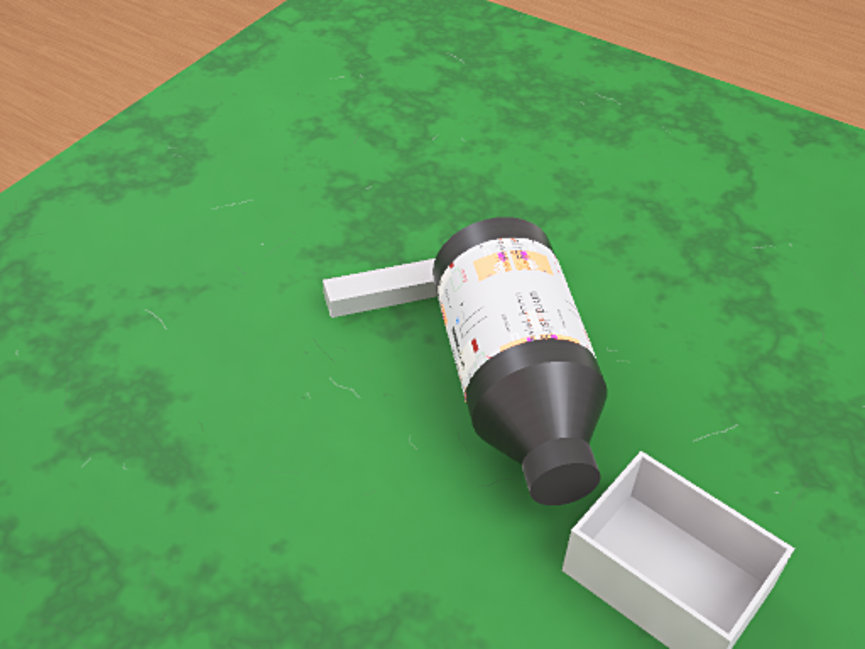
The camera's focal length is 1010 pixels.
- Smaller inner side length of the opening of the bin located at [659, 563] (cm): 4.7 cm
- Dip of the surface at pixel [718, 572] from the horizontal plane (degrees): 0 deg
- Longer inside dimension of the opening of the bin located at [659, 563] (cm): 6.7 cm
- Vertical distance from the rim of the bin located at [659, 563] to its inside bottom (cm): 2.9 cm
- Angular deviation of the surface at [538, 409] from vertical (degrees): 52 deg
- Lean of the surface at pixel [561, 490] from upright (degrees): 0 deg
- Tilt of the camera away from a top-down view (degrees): 43 deg
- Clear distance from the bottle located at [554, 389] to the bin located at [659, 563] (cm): 0.5 cm
